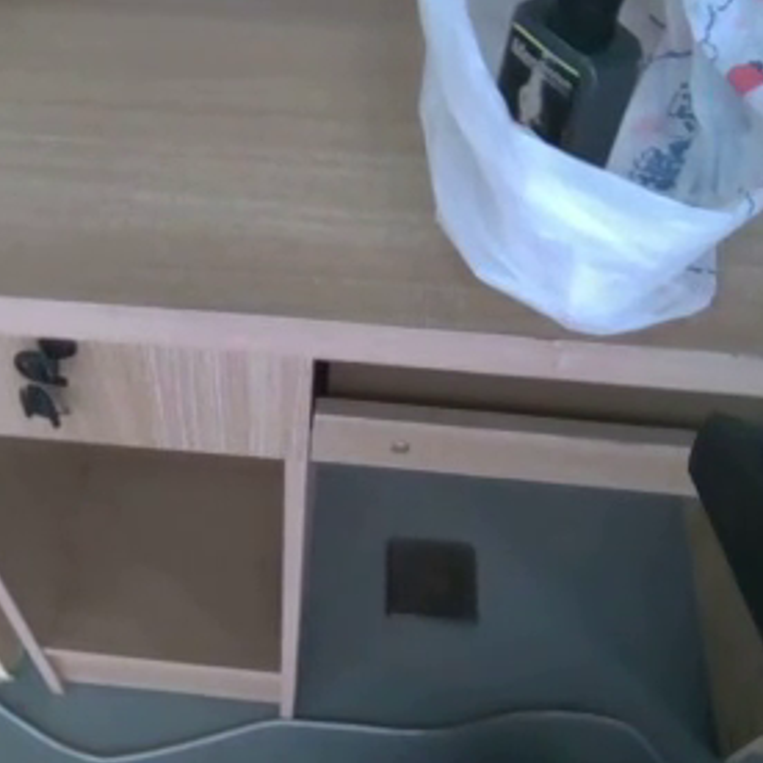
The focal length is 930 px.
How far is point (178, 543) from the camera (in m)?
1.070
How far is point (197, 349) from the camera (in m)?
0.513
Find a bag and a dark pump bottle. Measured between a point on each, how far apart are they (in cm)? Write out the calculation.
Bag: at (590, 239), depth ≈ 39.9 cm
Dark pump bottle: at (570, 67), depth ≈ 43.2 cm
Difference in the image plane ≈ 9.0 cm
Depth difference = 43.2 - 39.9 = 3.3 cm
Total distance = sqrt(difference in the image plane^2 + depth difference^2) = sqrt(9.0^2 + 3.3^2) = 9.6 cm
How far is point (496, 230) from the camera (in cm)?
42.2
